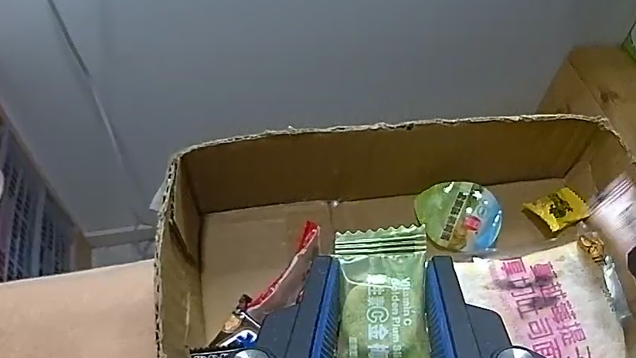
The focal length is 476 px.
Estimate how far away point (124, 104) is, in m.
0.63
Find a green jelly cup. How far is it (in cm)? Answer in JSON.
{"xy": [461, 215], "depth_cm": 26.2}
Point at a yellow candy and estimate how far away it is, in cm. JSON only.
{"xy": [558, 211], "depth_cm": 28.1}
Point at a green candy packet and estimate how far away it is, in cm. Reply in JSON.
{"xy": [384, 323], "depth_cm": 11.2}
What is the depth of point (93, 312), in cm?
21.3
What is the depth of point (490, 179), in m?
0.29
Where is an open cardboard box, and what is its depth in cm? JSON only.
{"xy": [376, 134], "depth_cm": 24.3}
